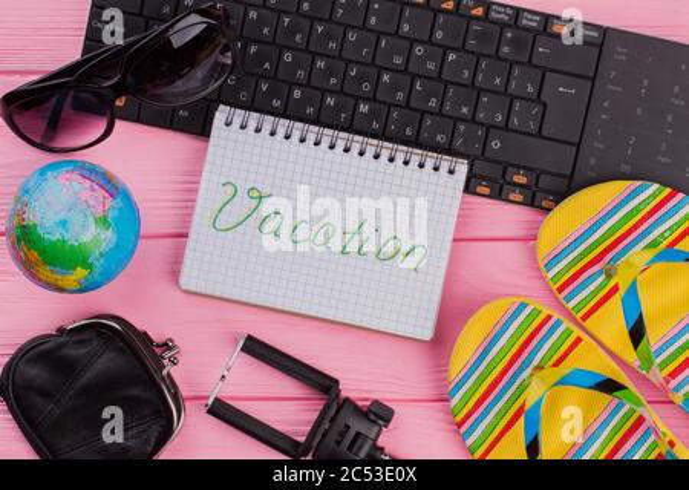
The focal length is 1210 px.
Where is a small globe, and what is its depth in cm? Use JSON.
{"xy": [72, 227], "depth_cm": 62.2}
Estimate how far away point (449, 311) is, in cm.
69.6
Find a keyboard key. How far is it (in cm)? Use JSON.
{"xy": [530, 152], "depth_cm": 67.5}
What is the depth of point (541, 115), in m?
0.676
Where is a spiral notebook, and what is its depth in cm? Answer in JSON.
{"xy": [323, 225], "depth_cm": 68.5}
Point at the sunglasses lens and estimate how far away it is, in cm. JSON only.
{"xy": [182, 65], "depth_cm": 65.7}
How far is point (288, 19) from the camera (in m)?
0.674
